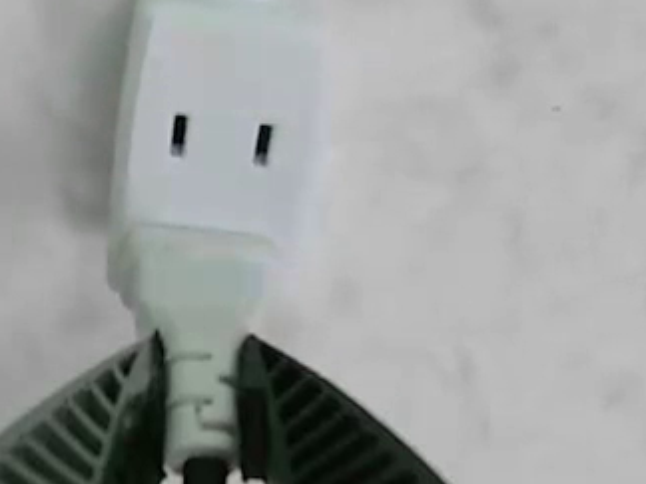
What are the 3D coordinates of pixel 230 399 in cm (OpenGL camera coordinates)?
(-1.2, -2.1, -11.8)

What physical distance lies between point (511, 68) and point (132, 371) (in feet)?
0.237

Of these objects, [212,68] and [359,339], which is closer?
[212,68]

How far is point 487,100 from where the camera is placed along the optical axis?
14.1cm

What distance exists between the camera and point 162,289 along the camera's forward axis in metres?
0.125

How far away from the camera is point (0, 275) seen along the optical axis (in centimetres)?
14.5

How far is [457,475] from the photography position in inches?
7.49

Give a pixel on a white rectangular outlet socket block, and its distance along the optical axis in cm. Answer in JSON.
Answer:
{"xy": [218, 126], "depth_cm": 12.1}

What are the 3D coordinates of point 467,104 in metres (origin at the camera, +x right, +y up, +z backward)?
(0.022, 0.021, -0.141)

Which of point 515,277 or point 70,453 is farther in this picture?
point 515,277

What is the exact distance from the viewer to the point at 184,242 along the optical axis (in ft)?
0.422

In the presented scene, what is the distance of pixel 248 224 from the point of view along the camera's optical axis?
0.427 feet

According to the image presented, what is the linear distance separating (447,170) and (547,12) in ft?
0.093

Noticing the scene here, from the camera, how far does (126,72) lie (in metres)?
0.121

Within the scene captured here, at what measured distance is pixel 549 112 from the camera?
0.474 ft

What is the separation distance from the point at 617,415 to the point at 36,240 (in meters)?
0.118

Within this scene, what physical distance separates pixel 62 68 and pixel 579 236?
0.298 feet
